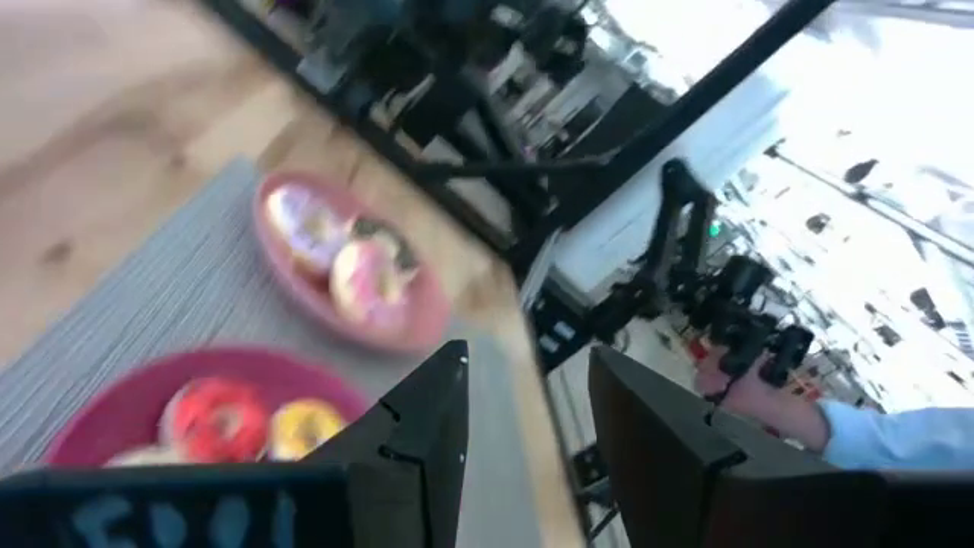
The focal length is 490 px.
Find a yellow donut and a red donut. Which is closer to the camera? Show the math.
Yellow donut: pixel (306, 423), depth ≈ 27.7 cm
Red donut: pixel (215, 417), depth ≈ 23.6 cm
Comparison: 23.6 < 27.7
Closer: red donut
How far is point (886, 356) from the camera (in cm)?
320.7
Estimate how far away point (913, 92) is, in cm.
316.0
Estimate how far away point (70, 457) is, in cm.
18.2
